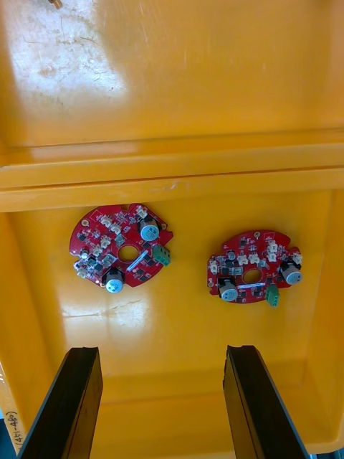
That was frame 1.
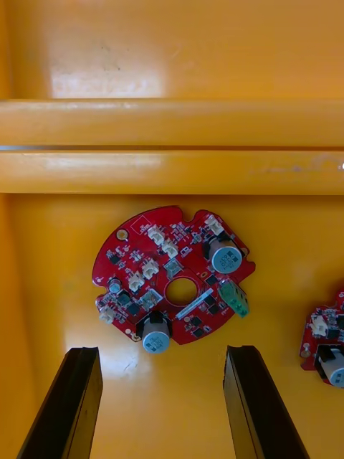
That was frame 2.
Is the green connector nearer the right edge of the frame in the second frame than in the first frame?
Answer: Yes.
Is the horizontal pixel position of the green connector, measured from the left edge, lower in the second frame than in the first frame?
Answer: No.
